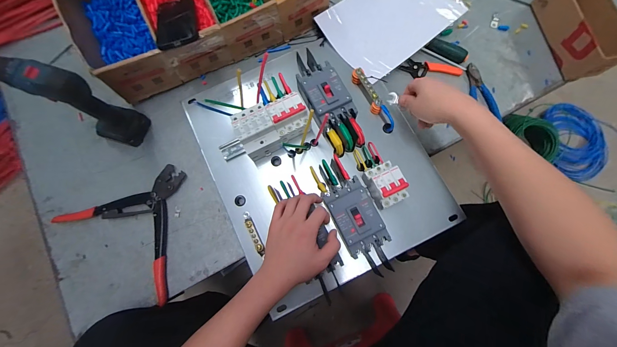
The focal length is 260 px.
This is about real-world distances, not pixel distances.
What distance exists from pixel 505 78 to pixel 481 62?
6.6 cm

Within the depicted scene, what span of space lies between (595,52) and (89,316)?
115.5 cm

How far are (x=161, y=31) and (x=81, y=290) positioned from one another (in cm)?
55.3

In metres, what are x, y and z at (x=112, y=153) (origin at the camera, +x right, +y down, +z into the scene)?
(-0.425, -0.043, 0.567)

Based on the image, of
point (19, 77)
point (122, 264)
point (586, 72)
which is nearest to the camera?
point (19, 77)

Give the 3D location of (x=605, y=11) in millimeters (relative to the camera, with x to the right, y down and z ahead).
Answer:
(673, -367, 591)

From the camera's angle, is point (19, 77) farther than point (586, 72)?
No

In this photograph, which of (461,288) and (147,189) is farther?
(147,189)

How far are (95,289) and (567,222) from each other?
0.781 meters

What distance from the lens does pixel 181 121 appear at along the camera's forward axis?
0.585 m

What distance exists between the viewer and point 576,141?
3.508 feet

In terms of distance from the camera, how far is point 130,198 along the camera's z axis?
0.524m

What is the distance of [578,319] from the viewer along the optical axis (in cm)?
27.8

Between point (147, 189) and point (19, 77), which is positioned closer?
point (19, 77)

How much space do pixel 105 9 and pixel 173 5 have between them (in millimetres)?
170

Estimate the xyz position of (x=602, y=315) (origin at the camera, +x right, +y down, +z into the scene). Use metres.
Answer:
(0.296, 0.142, 0.262)

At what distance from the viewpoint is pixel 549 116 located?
105.5cm

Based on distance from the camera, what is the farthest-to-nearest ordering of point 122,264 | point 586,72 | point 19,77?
point 586,72 → point 122,264 → point 19,77

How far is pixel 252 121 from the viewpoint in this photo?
1.630 feet

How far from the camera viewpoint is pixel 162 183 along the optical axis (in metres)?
0.540

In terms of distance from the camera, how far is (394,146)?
0.560m

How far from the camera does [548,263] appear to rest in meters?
0.332

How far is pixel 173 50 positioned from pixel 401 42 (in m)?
0.503
